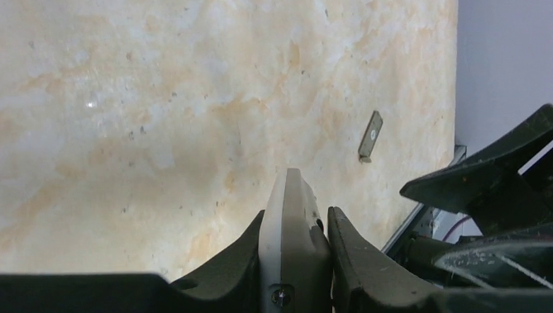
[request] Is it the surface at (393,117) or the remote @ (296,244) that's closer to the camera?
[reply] The remote @ (296,244) is closest.
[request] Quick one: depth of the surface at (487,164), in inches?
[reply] I'd say 9 inches.
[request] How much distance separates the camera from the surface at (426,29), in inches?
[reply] The surface at (426,29) sits about 19 inches away.
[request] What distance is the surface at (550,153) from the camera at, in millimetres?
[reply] Around 239 millimetres.
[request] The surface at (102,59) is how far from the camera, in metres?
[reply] Its depth is about 0.18 metres.
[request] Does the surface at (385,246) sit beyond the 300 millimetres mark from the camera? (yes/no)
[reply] yes
